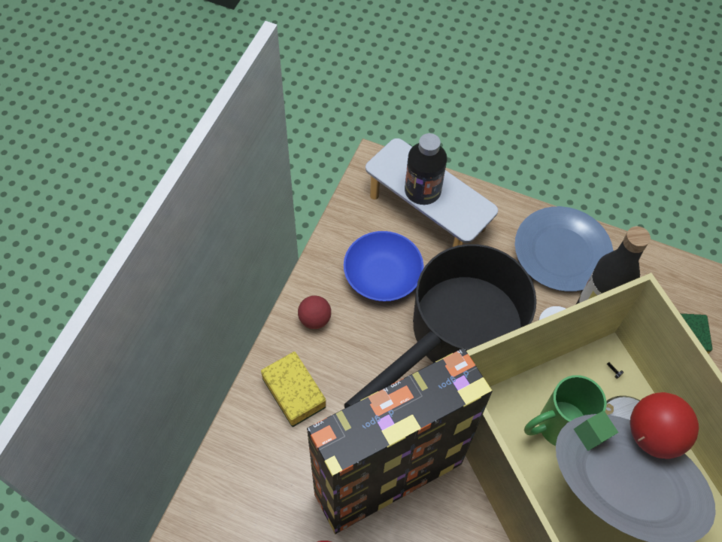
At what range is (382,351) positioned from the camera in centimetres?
126.6

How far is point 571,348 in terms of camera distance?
1.258 metres

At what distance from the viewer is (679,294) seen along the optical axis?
4.337ft

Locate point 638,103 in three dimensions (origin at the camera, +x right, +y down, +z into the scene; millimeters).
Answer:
(752, -454, 2326)

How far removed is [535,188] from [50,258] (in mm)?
1211

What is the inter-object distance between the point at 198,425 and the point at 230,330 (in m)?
0.201

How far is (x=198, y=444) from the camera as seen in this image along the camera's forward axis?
1729mm

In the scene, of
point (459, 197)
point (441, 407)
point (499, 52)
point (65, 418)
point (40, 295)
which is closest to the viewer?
point (441, 407)

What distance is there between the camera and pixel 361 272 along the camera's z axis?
1325 mm

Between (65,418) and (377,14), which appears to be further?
(377,14)

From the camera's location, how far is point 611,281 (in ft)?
3.810

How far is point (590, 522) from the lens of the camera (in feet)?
3.767

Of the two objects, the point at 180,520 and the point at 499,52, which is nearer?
the point at 180,520

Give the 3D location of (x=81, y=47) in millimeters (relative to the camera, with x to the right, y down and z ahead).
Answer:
(-778, -623, 2387)

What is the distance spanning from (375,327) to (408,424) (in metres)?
0.376

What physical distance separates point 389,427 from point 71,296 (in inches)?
51.46

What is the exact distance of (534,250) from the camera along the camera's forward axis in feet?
4.430
